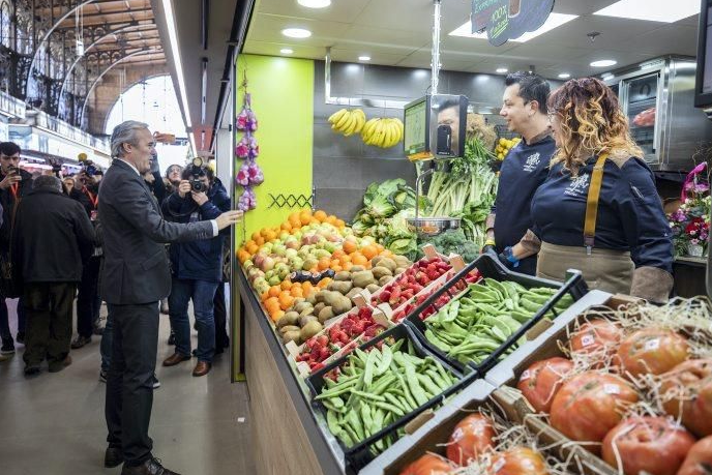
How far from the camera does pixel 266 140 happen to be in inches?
210

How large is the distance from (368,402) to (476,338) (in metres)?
0.36

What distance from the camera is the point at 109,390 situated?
10.6ft

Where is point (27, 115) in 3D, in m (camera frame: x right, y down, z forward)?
(-8.91, -3.31, 13.84)

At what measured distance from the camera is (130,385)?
300cm

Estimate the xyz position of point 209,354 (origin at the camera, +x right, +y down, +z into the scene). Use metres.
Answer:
(-1.42, 1.13, 5.04)

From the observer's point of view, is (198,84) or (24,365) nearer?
(24,365)

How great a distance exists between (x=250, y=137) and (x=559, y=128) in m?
3.53

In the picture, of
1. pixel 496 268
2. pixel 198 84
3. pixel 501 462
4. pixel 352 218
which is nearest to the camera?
pixel 501 462

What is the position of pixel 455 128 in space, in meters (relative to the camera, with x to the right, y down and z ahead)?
(0.67, -0.73, 3.46)

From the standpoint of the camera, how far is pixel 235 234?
17.3 ft

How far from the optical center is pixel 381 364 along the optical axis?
1.60 metres

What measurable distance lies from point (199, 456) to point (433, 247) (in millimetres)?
2136

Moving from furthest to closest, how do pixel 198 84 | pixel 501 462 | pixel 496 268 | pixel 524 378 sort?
pixel 198 84 → pixel 496 268 → pixel 524 378 → pixel 501 462

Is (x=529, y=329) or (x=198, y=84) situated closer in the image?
(x=529, y=329)

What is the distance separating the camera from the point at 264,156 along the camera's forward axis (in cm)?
534

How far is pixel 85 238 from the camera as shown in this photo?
5.01 meters

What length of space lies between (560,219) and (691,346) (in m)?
1.33

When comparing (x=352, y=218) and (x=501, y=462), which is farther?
(x=352, y=218)

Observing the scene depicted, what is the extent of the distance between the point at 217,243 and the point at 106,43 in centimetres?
2125

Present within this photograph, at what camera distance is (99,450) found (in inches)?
138

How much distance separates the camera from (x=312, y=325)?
252 centimetres

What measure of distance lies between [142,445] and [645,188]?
296 cm
